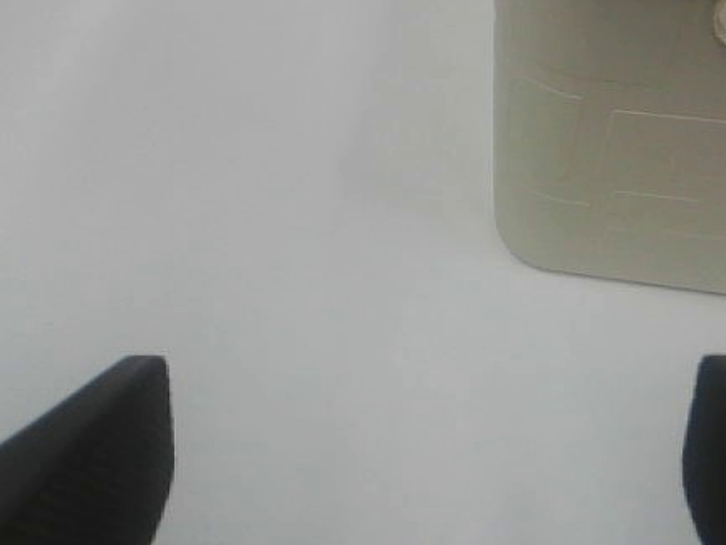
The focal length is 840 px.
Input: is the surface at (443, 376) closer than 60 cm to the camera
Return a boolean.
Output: true
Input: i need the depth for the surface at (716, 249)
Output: I'd say 36.6 cm.
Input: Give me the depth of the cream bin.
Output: About 31.4 cm.
